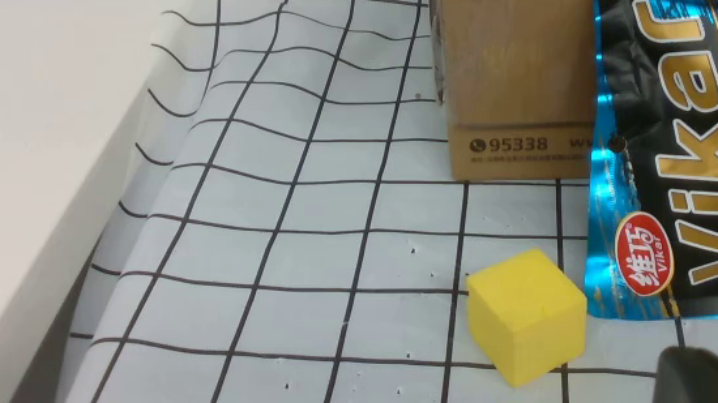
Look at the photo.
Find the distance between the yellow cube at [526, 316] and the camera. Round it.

around 32 cm

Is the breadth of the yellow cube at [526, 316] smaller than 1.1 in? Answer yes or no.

no

